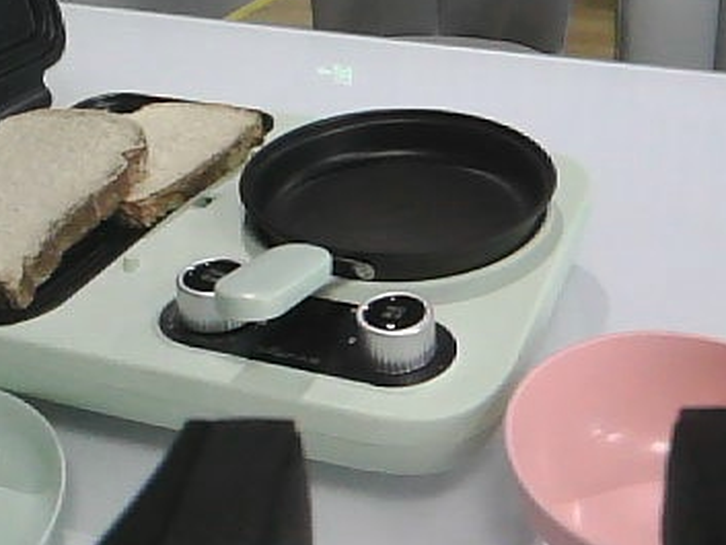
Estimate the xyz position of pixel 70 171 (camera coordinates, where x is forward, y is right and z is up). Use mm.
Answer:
(520, -144, 51)

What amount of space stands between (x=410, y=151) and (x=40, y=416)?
0.251m

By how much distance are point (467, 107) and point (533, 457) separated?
447 millimetres

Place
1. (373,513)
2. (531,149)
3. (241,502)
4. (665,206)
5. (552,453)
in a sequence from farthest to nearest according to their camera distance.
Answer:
(665,206), (531,149), (373,513), (552,453), (241,502)

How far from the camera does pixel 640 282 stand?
1.877 feet

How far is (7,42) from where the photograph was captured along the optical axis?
2.138 ft

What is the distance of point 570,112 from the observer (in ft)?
2.563

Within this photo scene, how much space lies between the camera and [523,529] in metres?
0.423

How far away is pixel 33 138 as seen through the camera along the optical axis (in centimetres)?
55.3

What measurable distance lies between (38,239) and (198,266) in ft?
0.259

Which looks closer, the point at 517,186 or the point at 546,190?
the point at 546,190

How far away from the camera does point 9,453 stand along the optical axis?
0.471 metres

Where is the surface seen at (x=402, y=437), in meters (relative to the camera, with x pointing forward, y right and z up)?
(0.400, 0.016, -0.064)

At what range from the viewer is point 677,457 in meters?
0.106

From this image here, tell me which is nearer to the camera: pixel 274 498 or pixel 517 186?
pixel 274 498

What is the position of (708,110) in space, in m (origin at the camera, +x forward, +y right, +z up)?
(0.773, 0.272, 0.128)

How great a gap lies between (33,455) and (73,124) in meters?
0.186

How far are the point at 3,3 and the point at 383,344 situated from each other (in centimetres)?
38.2

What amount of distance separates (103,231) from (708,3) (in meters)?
0.945

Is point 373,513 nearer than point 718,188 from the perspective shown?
Yes

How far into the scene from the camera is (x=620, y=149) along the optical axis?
72.1cm

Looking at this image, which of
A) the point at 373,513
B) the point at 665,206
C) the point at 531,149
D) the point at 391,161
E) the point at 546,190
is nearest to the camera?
the point at 373,513

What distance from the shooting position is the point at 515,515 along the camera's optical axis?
0.429 meters
